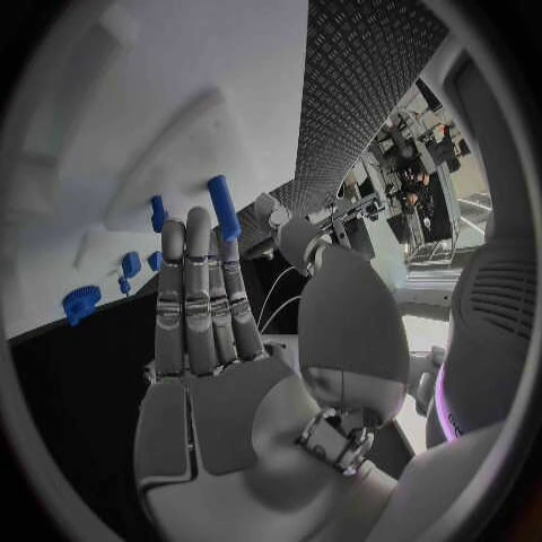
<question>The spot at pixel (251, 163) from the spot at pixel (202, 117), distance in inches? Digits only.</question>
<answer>2.7</answer>
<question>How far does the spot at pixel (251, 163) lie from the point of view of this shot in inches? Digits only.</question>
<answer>5.0</answer>
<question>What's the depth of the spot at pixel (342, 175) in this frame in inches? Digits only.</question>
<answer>11.9</answer>
